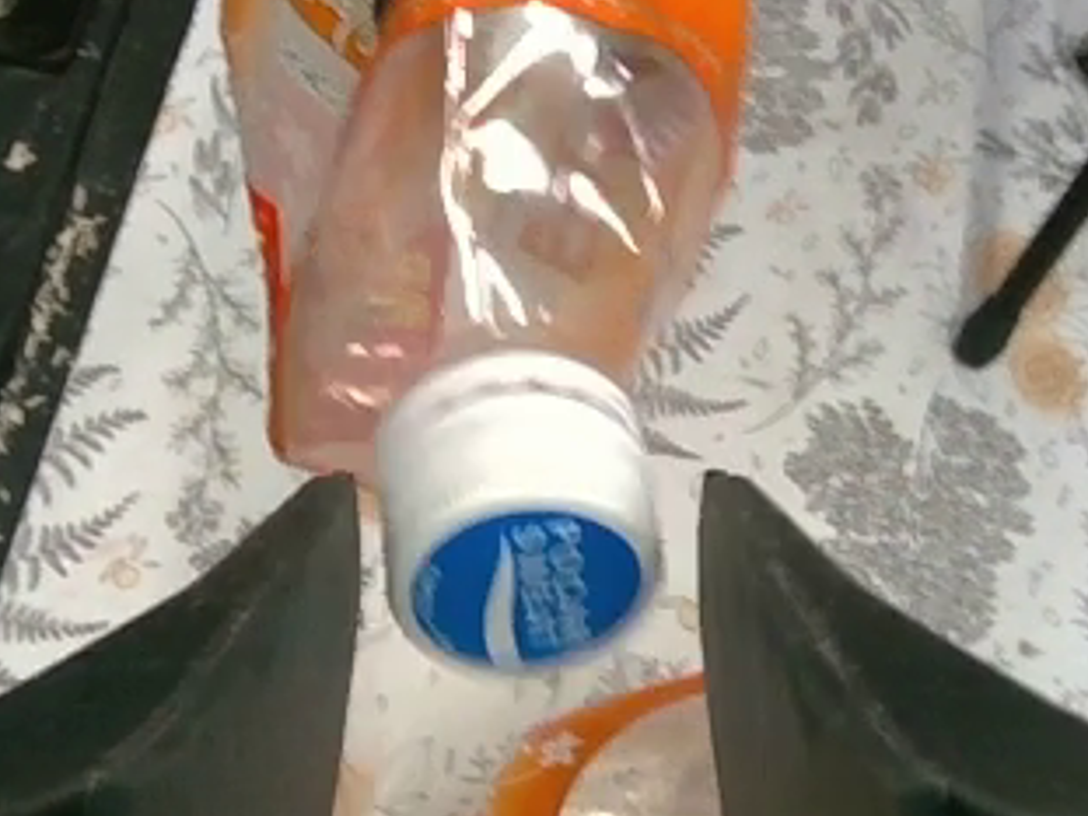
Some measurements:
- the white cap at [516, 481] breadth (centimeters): 2.9
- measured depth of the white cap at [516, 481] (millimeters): 138
